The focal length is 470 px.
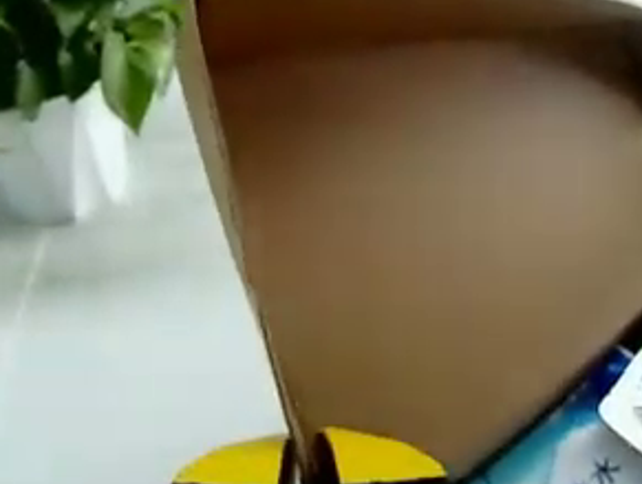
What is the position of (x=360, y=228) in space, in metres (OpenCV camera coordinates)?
(0.013, -0.004, 0.155)

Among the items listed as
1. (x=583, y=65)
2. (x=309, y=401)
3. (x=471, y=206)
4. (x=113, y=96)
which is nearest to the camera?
(x=309, y=401)

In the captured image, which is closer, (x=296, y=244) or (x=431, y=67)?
(x=296, y=244)

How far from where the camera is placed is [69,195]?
0.383 m

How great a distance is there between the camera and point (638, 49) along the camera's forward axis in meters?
0.236

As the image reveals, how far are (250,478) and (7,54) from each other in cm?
32.5

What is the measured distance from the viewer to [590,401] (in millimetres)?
189

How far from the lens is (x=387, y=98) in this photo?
6.73 inches

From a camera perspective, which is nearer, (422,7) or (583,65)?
(422,7)

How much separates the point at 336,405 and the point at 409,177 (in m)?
0.083

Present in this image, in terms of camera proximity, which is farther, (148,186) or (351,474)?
(148,186)

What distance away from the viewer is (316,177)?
0.508 feet

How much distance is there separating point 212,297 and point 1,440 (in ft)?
0.600

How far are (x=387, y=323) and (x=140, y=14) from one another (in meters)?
0.345

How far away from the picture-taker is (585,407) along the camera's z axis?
0.188m

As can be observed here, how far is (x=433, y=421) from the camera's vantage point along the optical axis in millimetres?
145

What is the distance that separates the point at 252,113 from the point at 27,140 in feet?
0.934

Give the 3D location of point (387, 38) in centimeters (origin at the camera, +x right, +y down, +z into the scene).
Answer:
(2.6, -7.9, 17.0)

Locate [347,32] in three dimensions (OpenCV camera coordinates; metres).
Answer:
(0.010, -0.075, 0.157)

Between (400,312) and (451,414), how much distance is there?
4.0cm

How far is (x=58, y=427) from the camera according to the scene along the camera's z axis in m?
0.235

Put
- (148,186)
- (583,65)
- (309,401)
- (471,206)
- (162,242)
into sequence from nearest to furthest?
1. (309,401)
2. (471,206)
3. (583,65)
4. (162,242)
5. (148,186)

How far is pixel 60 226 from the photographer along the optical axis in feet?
1.295
